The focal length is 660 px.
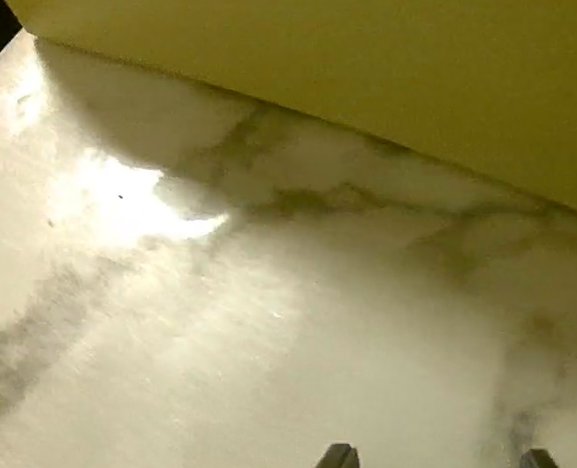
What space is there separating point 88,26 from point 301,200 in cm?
13.3

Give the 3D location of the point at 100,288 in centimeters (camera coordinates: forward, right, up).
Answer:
(21.8, -6.5, -1.7)

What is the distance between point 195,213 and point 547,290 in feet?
0.383

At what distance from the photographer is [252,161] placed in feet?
0.746

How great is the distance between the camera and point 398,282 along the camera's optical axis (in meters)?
0.190

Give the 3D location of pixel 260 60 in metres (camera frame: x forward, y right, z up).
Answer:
(0.214, -0.011, 0.057)

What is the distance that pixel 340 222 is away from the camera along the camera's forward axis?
0.205m

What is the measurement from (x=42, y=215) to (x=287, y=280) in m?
0.108

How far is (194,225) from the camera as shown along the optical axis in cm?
22.0

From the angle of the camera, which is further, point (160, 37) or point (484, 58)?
point (160, 37)

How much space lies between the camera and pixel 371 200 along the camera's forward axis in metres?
0.206

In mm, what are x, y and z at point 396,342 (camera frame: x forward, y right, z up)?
(180, 30, -30)

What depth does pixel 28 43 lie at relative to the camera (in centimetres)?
31.0

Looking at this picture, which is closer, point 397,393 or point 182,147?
point 397,393

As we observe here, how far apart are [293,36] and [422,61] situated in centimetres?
4.4

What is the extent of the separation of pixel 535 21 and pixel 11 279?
0.643 ft

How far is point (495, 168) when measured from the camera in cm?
18.9

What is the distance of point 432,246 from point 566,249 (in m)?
0.040

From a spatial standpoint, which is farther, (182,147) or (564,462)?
(182,147)

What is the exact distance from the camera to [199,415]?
185mm

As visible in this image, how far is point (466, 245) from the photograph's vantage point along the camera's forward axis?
0.190 metres
